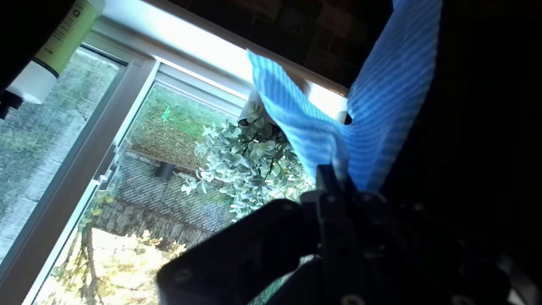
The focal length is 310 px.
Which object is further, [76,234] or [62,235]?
[76,234]

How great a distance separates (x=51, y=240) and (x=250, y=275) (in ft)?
1.45

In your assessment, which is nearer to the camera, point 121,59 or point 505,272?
point 505,272

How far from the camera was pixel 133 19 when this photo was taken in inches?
18.83

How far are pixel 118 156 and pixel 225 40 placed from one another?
25.3 cm

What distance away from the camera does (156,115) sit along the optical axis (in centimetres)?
55.7

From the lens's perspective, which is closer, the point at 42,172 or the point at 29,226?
the point at 29,226

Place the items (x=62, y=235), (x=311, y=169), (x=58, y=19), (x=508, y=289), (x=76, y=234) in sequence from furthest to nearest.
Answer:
(x=76, y=234) > (x=62, y=235) > (x=58, y=19) > (x=311, y=169) > (x=508, y=289)

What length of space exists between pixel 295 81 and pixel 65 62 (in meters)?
0.33

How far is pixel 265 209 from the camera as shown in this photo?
0.389ft

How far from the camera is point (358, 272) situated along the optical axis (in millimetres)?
78

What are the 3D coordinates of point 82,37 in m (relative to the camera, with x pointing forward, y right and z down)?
(0.447, -0.275, -0.168)

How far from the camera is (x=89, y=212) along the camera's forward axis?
1.595ft

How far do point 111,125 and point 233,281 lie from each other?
1.540ft

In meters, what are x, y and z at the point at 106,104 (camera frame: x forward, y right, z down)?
(0.485, -0.260, -0.076)

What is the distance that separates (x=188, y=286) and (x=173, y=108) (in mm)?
527

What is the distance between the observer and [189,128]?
1.859 ft

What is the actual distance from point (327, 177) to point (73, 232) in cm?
47.4

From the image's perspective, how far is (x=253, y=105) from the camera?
0.39m

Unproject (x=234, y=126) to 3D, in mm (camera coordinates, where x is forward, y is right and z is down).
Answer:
(483, -61, -43)

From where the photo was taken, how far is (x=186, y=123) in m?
0.57

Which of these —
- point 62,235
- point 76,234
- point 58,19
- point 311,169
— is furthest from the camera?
point 76,234

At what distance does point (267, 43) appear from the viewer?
500 mm
